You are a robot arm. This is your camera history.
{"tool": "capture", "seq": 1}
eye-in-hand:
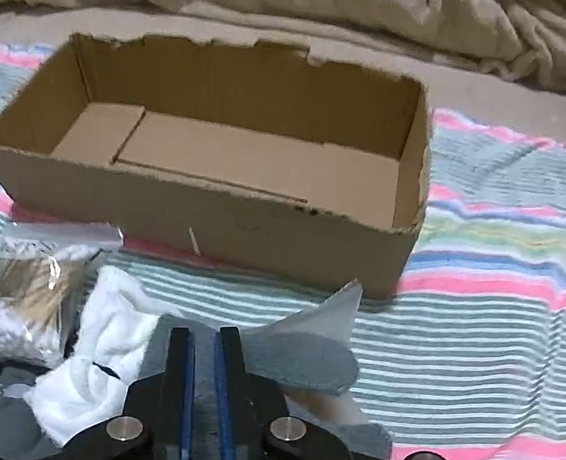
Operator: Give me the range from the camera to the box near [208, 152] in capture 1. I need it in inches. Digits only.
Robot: 12.1
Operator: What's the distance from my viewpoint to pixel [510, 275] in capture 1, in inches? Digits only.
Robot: 9.6
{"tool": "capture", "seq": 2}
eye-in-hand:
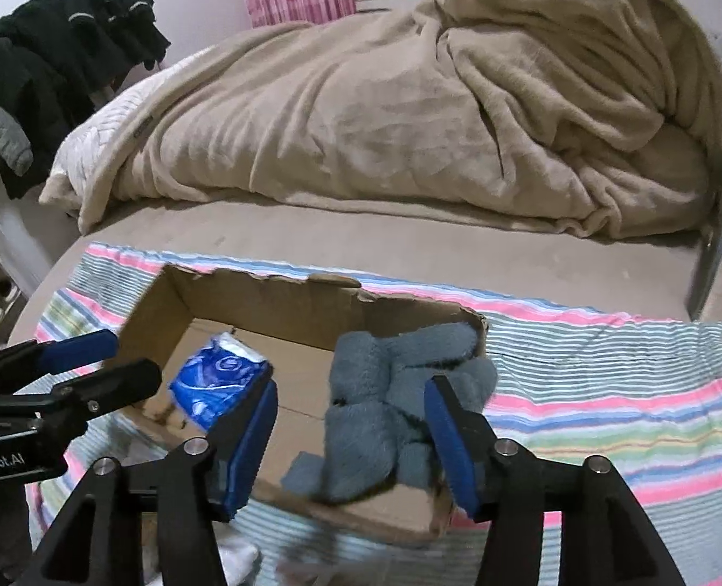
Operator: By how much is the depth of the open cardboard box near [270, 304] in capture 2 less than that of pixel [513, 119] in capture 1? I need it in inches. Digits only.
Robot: 7.0
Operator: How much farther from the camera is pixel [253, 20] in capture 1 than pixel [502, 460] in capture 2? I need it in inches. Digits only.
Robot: 15.9
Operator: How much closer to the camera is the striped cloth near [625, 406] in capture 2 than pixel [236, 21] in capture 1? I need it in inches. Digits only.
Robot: 11.7
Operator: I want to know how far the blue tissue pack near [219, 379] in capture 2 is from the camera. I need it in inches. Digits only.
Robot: 8.7
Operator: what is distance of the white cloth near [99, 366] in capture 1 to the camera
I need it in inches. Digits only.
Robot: 7.3
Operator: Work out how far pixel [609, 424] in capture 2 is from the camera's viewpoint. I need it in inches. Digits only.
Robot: 6.7
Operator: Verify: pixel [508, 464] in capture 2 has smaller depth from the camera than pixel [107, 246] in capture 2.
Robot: yes
